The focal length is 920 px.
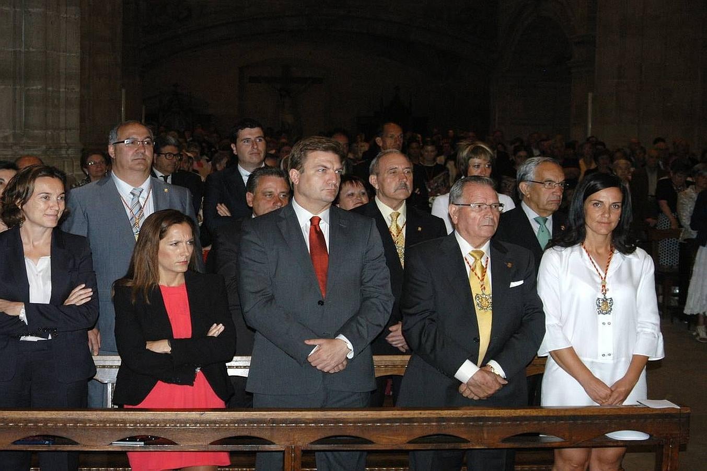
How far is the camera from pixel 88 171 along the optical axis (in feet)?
26.8

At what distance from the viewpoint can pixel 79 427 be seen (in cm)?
343

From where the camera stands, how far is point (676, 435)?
3605mm

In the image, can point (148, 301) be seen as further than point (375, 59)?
No

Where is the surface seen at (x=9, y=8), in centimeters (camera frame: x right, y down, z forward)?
(-339, -223, 910)

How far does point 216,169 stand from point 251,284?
22.6ft

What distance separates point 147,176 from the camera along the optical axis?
4.83 meters

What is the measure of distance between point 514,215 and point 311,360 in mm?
1863

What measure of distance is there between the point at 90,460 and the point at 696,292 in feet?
19.2

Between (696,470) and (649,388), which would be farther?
(649,388)

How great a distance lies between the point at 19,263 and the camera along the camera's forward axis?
4.02 metres

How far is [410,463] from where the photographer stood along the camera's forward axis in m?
4.12

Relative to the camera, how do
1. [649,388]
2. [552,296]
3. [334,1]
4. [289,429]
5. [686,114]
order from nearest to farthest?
1. [289,429]
2. [552,296]
3. [649,388]
4. [686,114]
5. [334,1]

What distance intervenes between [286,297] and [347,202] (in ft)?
5.86

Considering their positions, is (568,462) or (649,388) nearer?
(568,462)

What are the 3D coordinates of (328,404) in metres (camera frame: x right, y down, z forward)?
(-0.10, 0.71, 3.87)

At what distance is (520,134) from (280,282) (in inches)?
839

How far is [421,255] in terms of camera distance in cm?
402

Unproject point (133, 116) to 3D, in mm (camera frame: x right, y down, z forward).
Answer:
(-5784, -3126, 24281)

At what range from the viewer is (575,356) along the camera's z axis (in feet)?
13.1

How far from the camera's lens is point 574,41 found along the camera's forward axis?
62.8 feet

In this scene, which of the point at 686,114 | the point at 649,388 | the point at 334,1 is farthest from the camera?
the point at 334,1

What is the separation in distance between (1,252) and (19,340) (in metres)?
0.40
